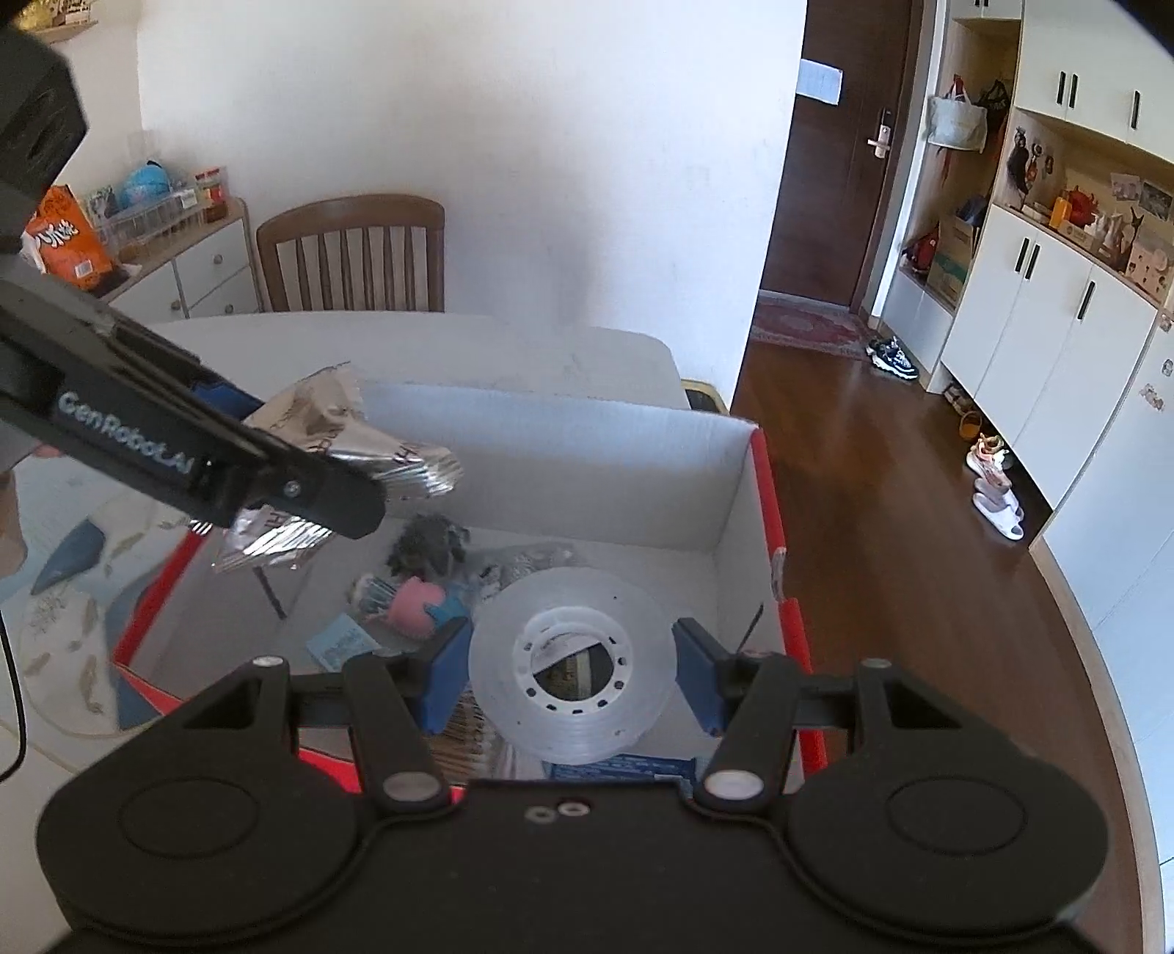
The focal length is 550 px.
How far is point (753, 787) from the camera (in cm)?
5.7
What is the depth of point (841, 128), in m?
1.869
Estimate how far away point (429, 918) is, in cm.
3.8
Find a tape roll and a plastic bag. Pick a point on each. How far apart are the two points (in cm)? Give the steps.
Tape roll: at (552, 614), depth: about 13.1 cm
Plastic bag: at (955, 120), depth: about 148.1 cm
Difference in the image plane: about 235.4 cm
Depth difference = 148.1 - 13.1 = 135.0 cm
Distance = sqrt(difference in the image plane^2 + depth difference^2) = sqrt(235.4^2 + 135.0^2) = 271.4 cm
